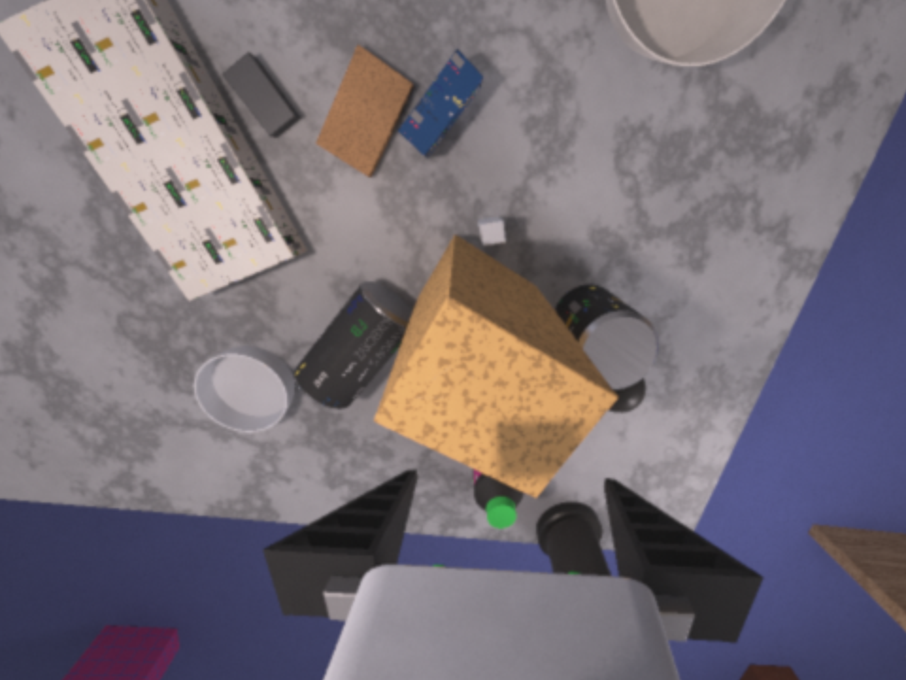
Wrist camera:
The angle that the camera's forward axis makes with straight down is 20°.
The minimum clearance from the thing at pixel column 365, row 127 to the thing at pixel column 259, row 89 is 0.8 inches.
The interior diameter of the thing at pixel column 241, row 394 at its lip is 3.4 inches.
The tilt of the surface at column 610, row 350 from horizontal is 0°.
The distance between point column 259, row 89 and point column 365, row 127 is 3.4 inches.
